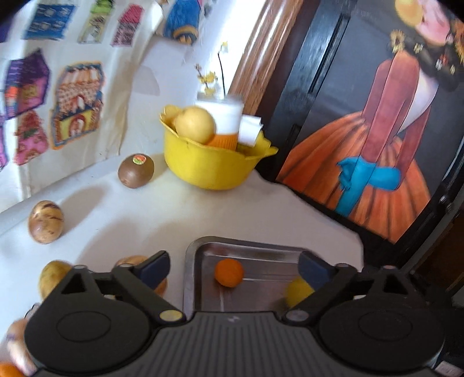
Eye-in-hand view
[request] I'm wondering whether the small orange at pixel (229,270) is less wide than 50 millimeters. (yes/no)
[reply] yes
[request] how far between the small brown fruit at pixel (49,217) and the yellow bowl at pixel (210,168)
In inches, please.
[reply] approximately 9.3 inches
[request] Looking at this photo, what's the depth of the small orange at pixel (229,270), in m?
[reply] approximately 0.227 meters
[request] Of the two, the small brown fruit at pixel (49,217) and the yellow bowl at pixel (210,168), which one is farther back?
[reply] the yellow bowl
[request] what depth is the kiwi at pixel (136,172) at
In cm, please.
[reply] approximately 29.3 centimeters
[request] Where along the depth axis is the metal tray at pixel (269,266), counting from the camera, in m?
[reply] approximately 0.280 meters
